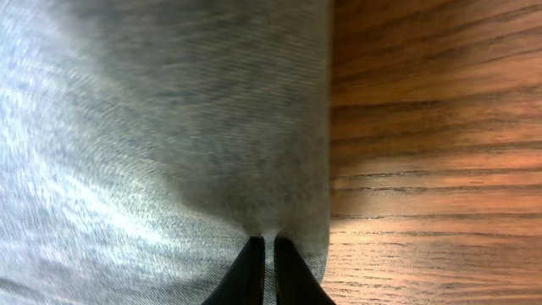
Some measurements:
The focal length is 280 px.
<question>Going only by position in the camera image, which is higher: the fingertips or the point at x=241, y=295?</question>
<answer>The fingertips</answer>
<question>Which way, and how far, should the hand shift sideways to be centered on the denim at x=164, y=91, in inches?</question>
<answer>Left: 1.1 inches</answer>
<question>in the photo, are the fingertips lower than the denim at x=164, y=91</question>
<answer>Yes</answer>
